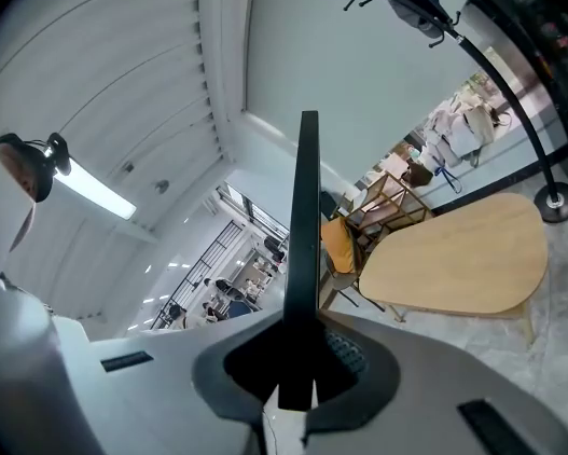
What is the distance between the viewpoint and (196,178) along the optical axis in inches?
103.04

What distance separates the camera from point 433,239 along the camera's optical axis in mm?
586

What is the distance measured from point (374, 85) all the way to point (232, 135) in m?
2.029

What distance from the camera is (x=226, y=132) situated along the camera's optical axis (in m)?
2.168

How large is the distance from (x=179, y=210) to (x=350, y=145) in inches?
104.24

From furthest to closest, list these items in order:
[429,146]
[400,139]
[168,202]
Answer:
[168,202] → [400,139] → [429,146]

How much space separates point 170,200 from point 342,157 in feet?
8.469

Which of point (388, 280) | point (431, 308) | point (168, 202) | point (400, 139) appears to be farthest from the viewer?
point (168, 202)

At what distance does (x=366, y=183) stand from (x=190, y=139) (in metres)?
2.437

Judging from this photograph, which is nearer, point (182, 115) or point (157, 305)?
point (182, 115)

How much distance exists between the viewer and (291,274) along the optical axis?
95 millimetres

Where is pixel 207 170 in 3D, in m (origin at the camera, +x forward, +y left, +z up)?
(2.712, 1.360, 0.989)

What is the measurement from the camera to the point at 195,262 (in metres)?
3.676

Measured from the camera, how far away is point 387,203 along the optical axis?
140.2cm

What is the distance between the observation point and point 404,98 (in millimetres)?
803

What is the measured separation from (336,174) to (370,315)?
161.0 cm

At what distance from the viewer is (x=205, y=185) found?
104.23 inches

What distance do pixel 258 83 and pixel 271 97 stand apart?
0.224 meters

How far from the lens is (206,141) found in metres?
2.231

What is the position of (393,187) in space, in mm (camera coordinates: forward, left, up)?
(1387, -1085, 410)

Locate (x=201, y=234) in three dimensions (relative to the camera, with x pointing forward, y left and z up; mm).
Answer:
(3855, 2043, -168)

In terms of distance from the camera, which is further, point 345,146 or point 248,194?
point 248,194

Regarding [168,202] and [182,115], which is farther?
[168,202]
